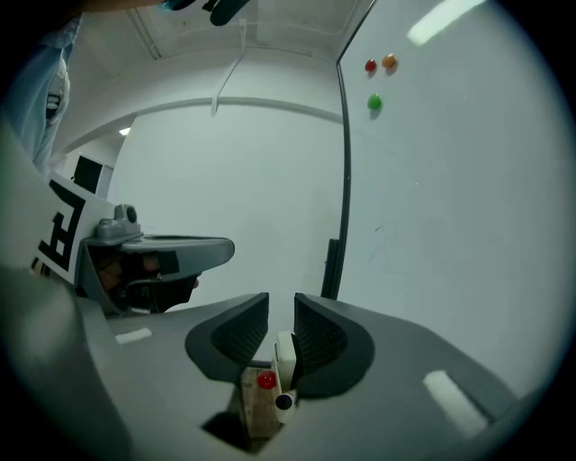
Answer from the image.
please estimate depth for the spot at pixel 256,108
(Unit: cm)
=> 84.5 cm.
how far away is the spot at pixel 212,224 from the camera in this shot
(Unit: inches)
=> 31.1 in or so.
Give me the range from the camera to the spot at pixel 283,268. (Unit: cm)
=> 83.6 cm.
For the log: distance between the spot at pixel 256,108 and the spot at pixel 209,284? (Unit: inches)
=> Somewhere around 52.6 in.
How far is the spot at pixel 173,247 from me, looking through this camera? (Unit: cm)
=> It's about 8.9 cm away.
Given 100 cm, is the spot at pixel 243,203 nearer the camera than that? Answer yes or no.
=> Yes.
